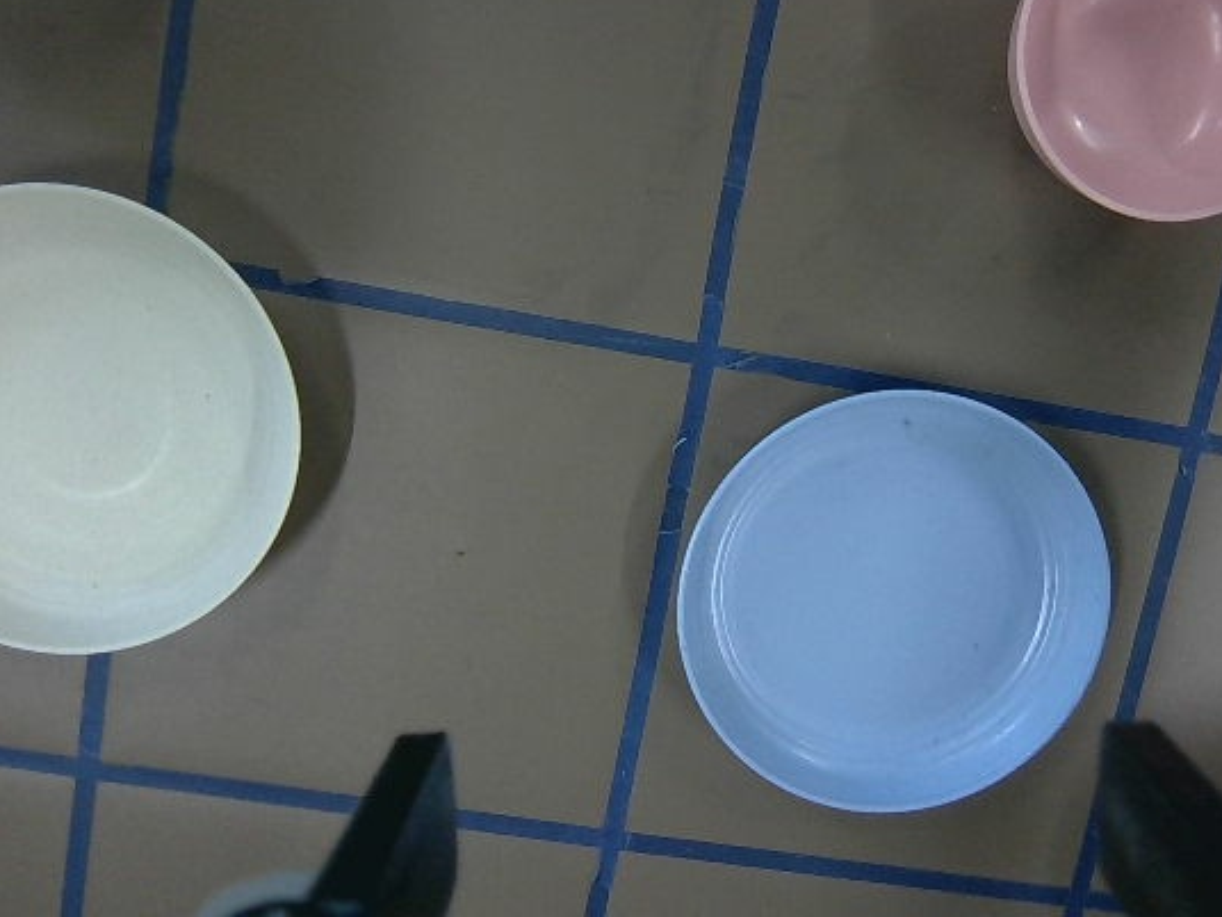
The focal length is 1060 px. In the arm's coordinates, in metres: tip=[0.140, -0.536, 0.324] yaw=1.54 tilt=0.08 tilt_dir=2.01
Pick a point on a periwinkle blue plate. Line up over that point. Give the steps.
Periwinkle blue plate: pixel (892, 598)
Spot straight below the gripper: (666, 442)
Gap right in the image ≈ 0.106 m
Gap up in the image ≈ -0.080 m
Image right, in the arm's axes = (cos(yaw), sin(yaw)) = (cos(1.54), sin(1.54)) = (0.031, 1.000)
Image up, in the arm's axes = (-sin(yaw), cos(yaw)) = (-1.000, 0.031)
Move = gap right × image right + gap up × image up = 0.106 × (0.031, 1.000) + (-0.080) × (-1.000, 0.031) = (0.083, 0.104) m
New position = tip + move = (0.140, -0.536) + (0.083, 0.104) = (0.223, -0.432) m
Distance to move = √(0.083² + 0.104²) = 0.133 m
Already lined up (within 0.02 m)? 0.133 ≥ 0.02, so no
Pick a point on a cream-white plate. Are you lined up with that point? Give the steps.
Cream-white plate: pixel (117, 416)
Spot straight below the gripper: (666, 442)
Gap right in the image ≈ -0.242 m
Gap up in the image ≈ 0.022 m
Image right, in the arm's axes = (cos(yaw), sin(yaw)) = (cos(1.54), sin(1.54)) = (0.031, 1.000)
Image up, in the arm's axes = (-sin(yaw), cos(yaw)) = (-1.000, 0.031)
Move = gap right × image right + gap up × image up = -0.242 × (0.031, 1.000) + 0.022 × (-1.000, 0.031) = (-0.030, -0.241) m
New position = tip + move = (0.140, -0.536) + (-0.030, -0.241) = (0.110, -0.777) m
Distance to move = √((-0.030)² + (-0.241)²) = 0.243 m
Lined up (within 0.02 m)? 0.243 ≥ 0.02, so no
